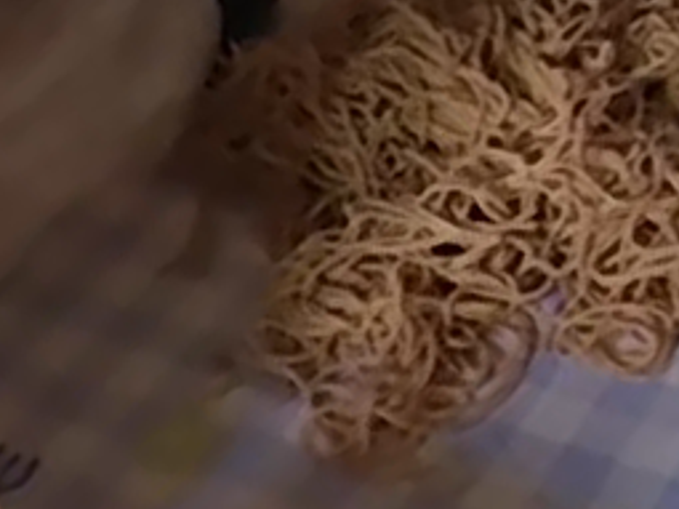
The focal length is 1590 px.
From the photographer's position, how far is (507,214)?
644 millimetres

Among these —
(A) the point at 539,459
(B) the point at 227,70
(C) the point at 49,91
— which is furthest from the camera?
(B) the point at 227,70

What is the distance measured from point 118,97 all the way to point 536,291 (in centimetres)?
19.5

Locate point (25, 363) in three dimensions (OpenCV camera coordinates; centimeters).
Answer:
(-12.9, 4.5, 66.8)

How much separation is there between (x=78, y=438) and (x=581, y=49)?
0.269m

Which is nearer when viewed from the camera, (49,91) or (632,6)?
(49,91)

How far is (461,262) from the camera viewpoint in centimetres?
63.4

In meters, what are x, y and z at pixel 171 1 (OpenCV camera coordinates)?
(-0.074, -0.112, 0.707)

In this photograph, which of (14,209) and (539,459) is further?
(14,209)

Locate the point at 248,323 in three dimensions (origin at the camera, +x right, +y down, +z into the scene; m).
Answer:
(-0.037, 0.028, 0.662)

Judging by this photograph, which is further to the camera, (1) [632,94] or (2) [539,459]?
(1) [632,94]

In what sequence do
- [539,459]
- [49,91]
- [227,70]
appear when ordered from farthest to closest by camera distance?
[227,70] → [49,91] → [539,459]

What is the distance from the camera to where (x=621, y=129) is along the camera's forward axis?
0.676 metres

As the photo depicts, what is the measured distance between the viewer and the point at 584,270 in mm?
641

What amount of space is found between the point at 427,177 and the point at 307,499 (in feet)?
0.525

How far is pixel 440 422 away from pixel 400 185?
11.8cm

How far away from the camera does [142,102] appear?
68.9 centimetres

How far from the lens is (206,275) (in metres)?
0.699

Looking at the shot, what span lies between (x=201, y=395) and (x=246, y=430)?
0.098 feet

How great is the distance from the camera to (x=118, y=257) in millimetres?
717

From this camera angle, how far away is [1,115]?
2.104 feet

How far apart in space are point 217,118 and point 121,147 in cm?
6.6

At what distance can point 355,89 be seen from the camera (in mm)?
675
